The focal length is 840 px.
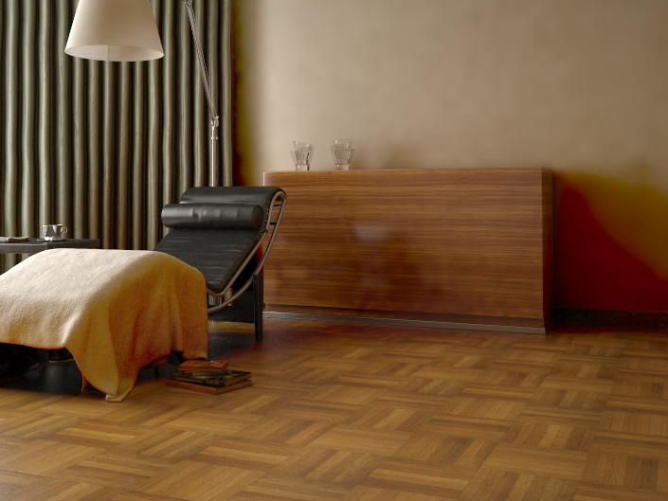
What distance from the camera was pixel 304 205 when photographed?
198 inches

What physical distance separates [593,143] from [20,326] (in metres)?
3.26

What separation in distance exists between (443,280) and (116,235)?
2.09 meters

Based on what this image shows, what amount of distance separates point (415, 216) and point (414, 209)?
0.04 meters

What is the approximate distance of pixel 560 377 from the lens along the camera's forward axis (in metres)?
3.50

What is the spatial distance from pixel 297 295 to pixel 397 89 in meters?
1.43

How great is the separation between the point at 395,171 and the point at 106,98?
1.88 m

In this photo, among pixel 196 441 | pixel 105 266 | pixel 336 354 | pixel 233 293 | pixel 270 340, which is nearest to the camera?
pixel 196 441

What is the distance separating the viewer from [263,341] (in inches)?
171

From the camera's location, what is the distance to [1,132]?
4.96 metres

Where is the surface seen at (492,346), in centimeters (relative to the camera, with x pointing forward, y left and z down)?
(421, -78, 47)

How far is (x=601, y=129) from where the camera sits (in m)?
4.79

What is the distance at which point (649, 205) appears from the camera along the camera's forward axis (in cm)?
472

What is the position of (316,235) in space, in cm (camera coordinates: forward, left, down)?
(501, 10, -9)

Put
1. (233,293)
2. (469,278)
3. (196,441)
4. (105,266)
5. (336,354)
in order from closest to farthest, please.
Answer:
(196,441) < (105,266) < (336,354) < (469,278) < (233,293)

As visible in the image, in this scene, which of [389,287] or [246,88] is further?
[246,88]

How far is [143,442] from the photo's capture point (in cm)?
257

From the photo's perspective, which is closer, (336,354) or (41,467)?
(41,467)

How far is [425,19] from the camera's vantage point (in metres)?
5.13

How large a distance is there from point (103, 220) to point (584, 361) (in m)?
2.98

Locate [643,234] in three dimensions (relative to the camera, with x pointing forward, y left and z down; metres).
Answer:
(4.74, -1.74, -0.09)

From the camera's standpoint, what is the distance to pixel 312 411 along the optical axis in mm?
2946

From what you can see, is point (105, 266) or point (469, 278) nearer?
point (105, 266)
